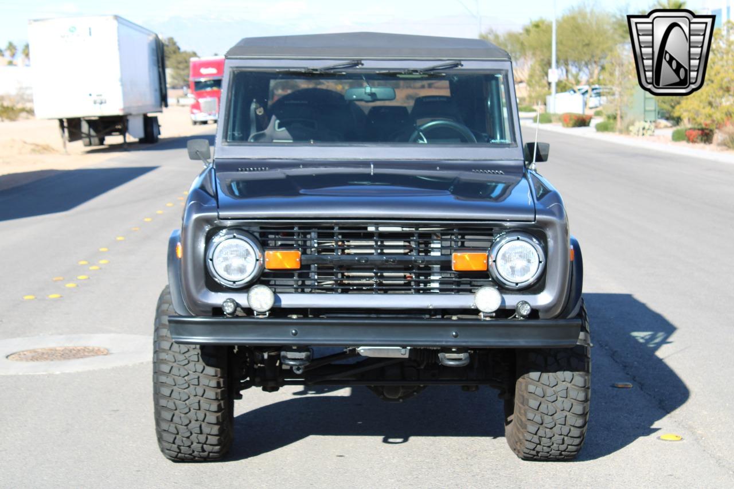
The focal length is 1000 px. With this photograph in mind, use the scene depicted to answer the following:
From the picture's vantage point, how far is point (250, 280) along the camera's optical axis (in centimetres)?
431

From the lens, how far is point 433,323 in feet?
13.7

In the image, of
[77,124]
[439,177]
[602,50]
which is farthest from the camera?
[602,50]

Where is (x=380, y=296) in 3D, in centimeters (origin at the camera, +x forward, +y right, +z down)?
(434, 6, 22)

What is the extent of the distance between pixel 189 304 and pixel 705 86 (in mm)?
29834

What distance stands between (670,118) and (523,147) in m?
41.1

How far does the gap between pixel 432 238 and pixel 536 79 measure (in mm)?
67672

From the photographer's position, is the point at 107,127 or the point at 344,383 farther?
the point at 107,127

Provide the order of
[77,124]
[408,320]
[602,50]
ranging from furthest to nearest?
[602,50] → [77,124] → [408,320]

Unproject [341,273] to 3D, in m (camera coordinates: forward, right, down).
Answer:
(4.38, -0.11, 0.13)

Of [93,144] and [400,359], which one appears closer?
[400,359]

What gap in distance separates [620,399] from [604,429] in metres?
0.57

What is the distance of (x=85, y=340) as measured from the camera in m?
7.45

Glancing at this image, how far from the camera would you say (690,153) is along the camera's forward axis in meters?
29.2

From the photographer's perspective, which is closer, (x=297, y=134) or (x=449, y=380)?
(x=449, y=380)

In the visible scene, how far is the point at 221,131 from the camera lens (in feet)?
18.4

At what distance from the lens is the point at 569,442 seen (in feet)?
15.5

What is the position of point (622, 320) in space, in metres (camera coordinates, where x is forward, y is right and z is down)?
(8.04, 2.05, 0.61)

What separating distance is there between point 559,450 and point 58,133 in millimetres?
41888

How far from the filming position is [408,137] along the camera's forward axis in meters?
5.72

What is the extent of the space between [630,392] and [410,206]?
2.47 meters

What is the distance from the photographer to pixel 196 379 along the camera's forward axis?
15.1 feet

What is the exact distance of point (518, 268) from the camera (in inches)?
170
